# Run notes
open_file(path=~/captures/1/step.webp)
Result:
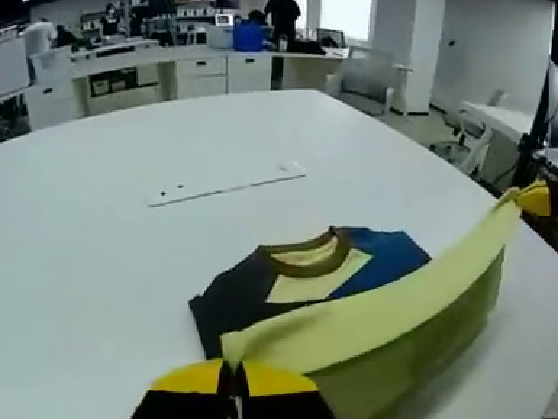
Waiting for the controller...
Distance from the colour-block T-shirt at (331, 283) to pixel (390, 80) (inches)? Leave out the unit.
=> 109.0
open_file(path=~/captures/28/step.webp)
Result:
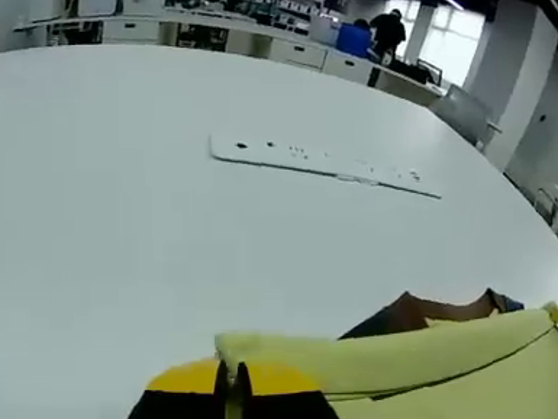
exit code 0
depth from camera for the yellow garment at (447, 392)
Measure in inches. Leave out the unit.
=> 5.3
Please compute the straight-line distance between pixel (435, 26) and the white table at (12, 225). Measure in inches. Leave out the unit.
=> 268.5
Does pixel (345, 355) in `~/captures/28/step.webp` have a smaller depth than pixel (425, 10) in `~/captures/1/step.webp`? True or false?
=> true
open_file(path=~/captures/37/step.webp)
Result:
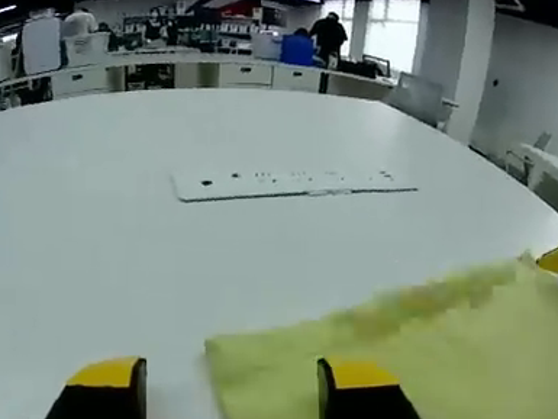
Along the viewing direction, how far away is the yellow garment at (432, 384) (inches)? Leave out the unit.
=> 5.2
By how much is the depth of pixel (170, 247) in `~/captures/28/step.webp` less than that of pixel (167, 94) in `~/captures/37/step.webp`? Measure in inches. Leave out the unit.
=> 18.5
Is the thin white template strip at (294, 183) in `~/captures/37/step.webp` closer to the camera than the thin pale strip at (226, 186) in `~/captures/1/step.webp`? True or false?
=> true
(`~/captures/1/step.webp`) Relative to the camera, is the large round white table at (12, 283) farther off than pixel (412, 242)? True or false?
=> false
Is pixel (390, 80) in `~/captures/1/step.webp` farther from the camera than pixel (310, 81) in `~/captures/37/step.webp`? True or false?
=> true
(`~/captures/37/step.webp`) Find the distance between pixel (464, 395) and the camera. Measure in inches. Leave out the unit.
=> 4.9
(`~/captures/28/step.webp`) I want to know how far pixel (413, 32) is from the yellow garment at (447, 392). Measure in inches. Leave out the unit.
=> 273.8
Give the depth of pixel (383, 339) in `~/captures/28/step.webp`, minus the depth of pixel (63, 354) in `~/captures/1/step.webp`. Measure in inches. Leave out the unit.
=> -3.6
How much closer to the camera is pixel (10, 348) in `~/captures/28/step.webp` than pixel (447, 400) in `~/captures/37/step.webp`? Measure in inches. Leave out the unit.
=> 1.2
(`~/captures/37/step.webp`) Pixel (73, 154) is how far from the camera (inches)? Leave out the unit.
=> 12.7
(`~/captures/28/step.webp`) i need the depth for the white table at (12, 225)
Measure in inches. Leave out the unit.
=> 5.7
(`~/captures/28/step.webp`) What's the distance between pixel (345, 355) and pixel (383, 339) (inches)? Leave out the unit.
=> 1.1
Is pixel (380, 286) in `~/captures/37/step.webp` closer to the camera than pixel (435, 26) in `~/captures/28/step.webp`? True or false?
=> true
